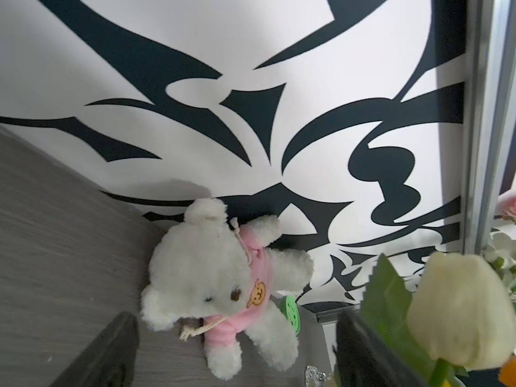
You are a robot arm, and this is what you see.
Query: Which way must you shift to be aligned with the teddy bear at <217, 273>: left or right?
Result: left
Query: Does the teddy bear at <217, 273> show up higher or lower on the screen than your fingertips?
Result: higher
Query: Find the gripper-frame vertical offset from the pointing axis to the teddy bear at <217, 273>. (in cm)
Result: down 15.1
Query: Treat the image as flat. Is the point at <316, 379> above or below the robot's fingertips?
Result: below
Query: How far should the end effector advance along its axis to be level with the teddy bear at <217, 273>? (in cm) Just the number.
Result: 16.9
